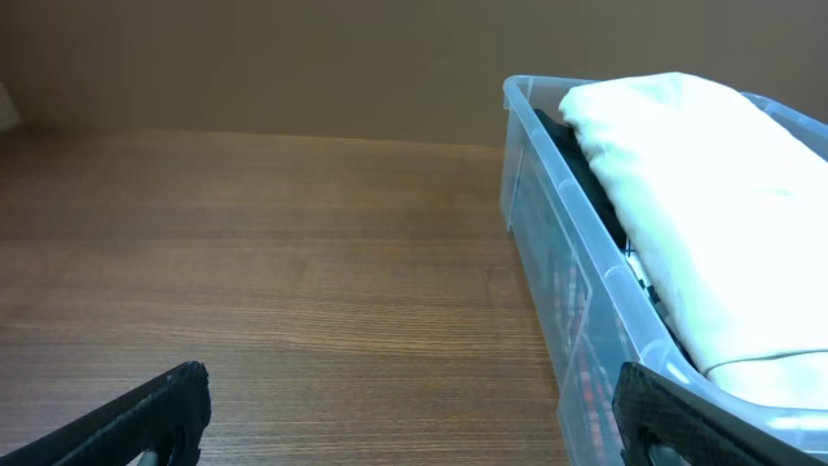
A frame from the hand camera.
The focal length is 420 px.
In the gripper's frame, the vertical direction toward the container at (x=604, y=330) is down.
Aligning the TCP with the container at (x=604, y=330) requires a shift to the right.
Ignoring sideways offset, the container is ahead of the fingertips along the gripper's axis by 10 cm.
